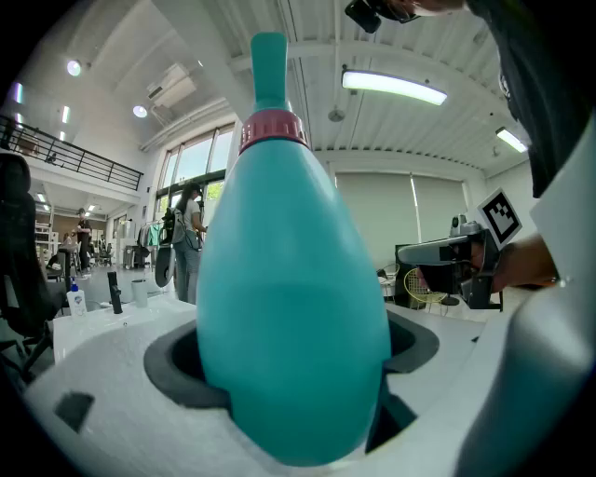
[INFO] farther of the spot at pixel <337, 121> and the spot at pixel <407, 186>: the spot at pixel <407, 186>
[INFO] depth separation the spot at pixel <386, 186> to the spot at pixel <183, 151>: 1.14 metres
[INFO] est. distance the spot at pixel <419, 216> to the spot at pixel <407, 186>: 0.68 metres
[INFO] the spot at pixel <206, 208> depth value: 3.35 metres
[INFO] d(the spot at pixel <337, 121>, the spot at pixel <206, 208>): 3.60 metres
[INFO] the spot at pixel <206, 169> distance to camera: 3.34 metres
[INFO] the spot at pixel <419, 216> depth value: 2.42 metres
